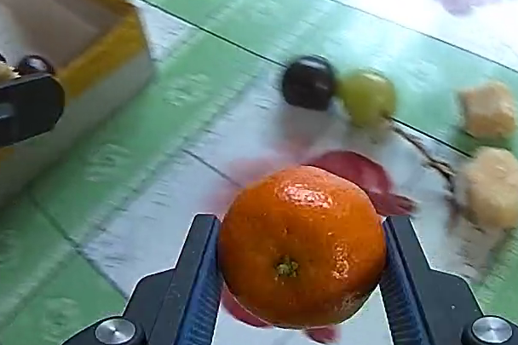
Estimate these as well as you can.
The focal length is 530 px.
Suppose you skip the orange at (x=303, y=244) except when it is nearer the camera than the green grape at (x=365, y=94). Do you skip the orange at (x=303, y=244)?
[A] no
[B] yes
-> A
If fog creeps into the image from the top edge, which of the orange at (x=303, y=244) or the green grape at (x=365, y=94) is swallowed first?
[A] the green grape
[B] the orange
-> A
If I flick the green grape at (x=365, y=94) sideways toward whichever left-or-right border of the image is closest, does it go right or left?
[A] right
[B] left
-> A
